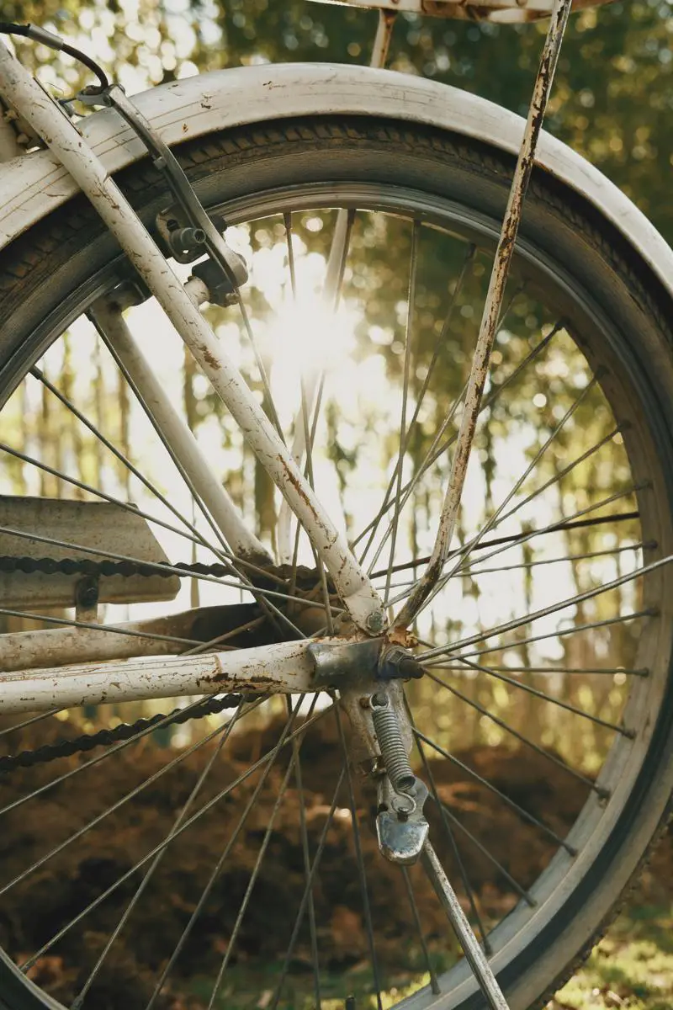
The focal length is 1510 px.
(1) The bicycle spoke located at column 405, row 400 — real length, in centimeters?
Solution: Roughly 26.4 centimetres
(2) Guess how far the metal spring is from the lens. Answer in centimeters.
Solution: Roughly 94.6 centimetres
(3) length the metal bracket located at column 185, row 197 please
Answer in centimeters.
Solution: Roughly 14.8 centimetres
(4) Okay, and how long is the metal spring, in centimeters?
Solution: Roughly 6.3 centimetres
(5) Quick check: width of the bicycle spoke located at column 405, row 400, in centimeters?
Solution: Roughly 0.2 centimetres
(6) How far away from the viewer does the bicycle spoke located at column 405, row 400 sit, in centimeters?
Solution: Roughly 103.1 centimetres
